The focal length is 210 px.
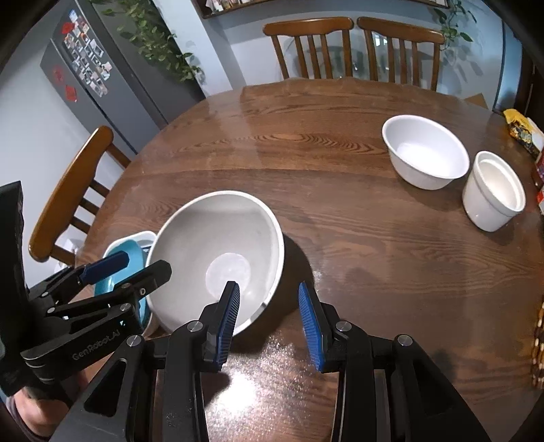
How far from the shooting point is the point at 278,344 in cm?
17.0

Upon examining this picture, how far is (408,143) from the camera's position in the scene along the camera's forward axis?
21.8 centimetres

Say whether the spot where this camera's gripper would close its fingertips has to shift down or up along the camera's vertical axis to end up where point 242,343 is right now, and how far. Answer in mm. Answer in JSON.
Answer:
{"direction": "down", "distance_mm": 68}

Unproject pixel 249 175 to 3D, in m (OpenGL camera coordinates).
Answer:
(-0.029, 0.080, -0.283)

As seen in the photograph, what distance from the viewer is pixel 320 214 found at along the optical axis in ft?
0.733

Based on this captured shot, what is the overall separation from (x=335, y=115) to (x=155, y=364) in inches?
15.17

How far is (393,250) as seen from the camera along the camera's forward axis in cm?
18.1

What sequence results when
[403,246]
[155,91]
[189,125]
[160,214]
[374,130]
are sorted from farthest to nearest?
[155,91] → [189,125] → [160,214] → [374,130] → [403,246]

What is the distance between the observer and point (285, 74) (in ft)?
2.804

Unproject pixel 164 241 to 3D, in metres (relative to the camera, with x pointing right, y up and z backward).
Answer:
(-0.111, -0.009, -0.200)

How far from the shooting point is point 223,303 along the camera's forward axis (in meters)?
0.096

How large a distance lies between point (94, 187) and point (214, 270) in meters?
0.551

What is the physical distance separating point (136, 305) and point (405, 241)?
0.781 ft

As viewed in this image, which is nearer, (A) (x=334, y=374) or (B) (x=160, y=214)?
(A) (x=334, y=374)

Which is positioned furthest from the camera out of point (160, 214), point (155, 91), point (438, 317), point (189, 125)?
point (155, 91)

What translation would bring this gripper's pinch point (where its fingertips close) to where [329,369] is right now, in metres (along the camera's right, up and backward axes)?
(0.022, -0.016, 0.064)

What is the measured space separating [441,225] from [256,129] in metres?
0.318

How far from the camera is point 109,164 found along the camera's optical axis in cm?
133.6

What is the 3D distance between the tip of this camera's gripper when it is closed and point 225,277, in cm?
9.7

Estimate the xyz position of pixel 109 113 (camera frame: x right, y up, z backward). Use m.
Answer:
(-1.007, 0.752, -0.863)

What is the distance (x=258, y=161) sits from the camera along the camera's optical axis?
29.2cm

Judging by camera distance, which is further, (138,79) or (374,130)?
(138,79)

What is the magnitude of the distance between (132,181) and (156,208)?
0.173 meters

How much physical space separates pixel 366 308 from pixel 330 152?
204 mm

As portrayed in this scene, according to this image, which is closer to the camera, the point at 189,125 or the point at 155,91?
the point at 189,125

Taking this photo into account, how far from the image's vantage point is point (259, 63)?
999 mm

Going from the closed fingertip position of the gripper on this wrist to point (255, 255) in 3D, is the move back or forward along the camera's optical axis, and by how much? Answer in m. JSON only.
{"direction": "forward", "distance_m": 0.075}
